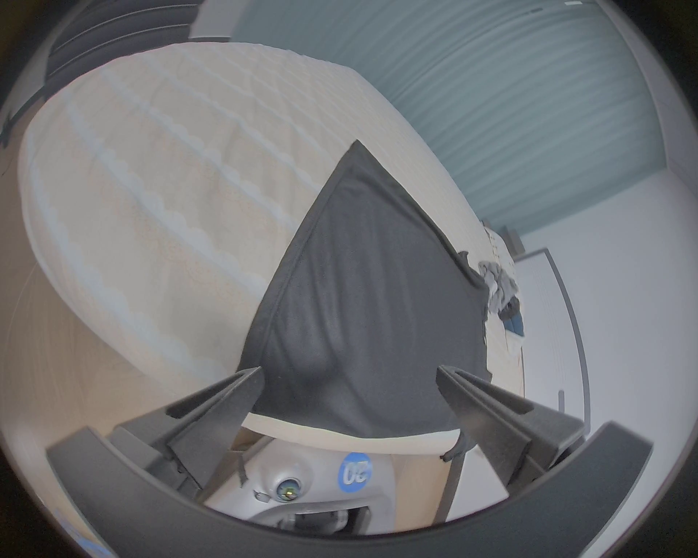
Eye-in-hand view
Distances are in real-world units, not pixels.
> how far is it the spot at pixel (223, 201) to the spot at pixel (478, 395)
Just about 22.1 cm.
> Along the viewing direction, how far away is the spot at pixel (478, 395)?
The depth is 5.9 cm.
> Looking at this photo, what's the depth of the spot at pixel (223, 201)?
Maybe 14.6 cm.
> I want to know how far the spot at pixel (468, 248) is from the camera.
Roughly 64.0 cm from the viewpoint.
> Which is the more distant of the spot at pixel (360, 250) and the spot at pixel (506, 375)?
The spot at pixel (506, 375) is farther.
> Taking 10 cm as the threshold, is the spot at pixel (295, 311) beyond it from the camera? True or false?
True
